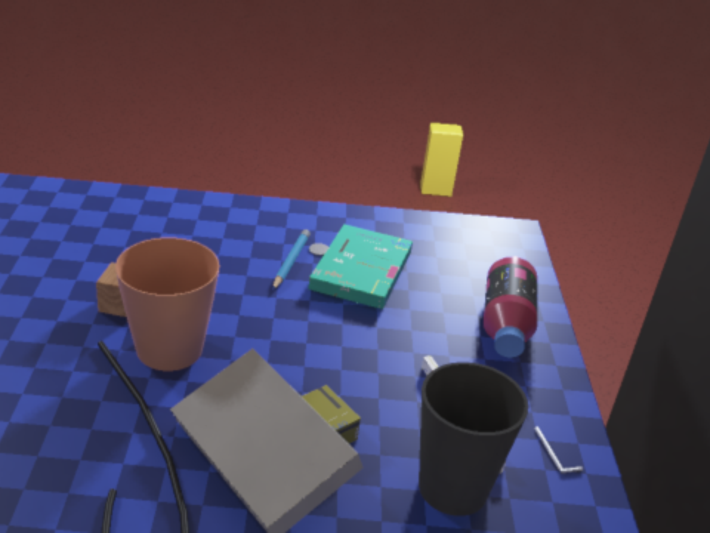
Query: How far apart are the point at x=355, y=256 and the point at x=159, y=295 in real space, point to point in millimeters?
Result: 305 millimeters.
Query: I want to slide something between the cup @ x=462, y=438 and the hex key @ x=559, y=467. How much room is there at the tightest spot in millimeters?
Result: 73 millimeters.
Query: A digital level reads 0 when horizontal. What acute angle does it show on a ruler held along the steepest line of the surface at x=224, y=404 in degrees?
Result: 21 degrees.
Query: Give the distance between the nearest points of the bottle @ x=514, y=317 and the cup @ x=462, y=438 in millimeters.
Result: 148 millimeters.
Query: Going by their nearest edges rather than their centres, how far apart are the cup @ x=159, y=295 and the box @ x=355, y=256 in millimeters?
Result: 147 millimeters.
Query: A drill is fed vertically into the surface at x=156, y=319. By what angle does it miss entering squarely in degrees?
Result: 81 degrees.
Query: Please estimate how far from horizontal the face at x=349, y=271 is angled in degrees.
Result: 0 degrees.
